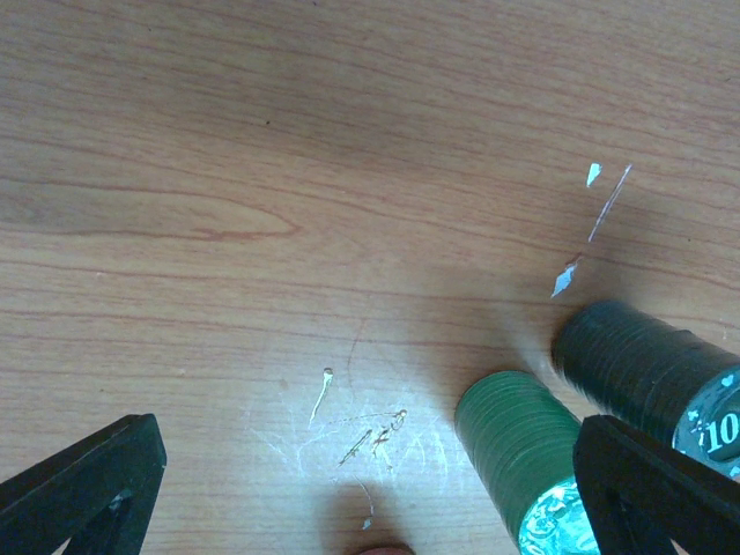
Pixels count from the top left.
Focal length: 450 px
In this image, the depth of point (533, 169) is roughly 153 mm.
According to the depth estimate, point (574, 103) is 150 mm from the camera.
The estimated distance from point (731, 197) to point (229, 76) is 184 mm.
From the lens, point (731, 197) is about 169 mm away.
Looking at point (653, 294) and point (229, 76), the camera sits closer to point (229, 76).
